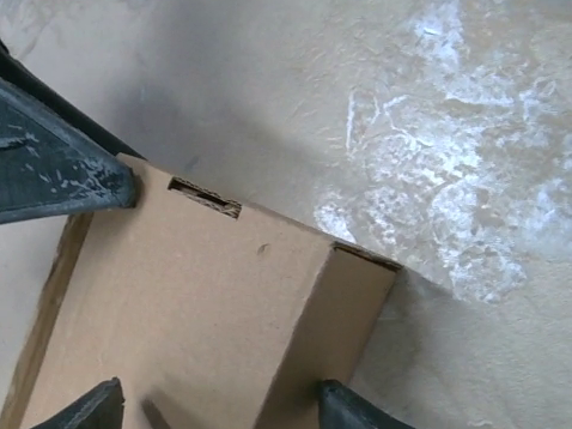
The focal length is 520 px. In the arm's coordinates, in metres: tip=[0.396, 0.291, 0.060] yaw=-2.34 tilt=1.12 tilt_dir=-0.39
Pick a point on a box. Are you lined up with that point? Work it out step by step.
Box: at (219, 306)
Going straight down, the gripper lands at: (220, 378)
Error right in the picture ~ 0.007 m
Error up in the picture ~ 0.019 m
Picture right, in the arm's axes = (cos(yaw), sin(yaw)) = (cos(-2.34), sin(-2.34)) = (-0.696, -0.718)
Picture up, in the arm's axes = (-sin(yaw), cos(yaw)) = (0.718, -0.696)
Move = error right * picture right + error up * picture up = 0.007 * (-0.696, -0.718) + 0.019 * (0.718, -0.696) = (0.009, -0.018) m
Target = tip + move = (0.396, 0.291) + (0.009, -0.018) = (0.405, 0.273) m
Distance to move = sqrt(0.009**2 + (-0.018)**2) = 0.02012 m
Lined up (within 0.02 m)? 0.02012 >= 0.02, so no
